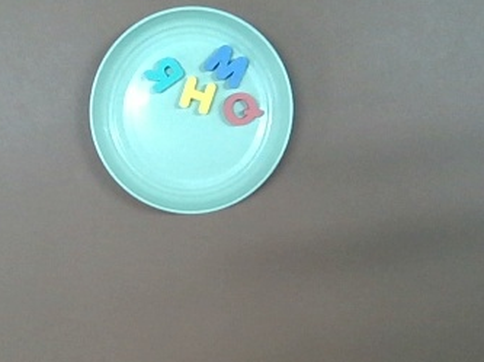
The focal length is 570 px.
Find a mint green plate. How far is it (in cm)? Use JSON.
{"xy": [185, 160], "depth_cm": 58.3}
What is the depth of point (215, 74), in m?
0.56
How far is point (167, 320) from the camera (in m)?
0.62
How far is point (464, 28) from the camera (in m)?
0.56
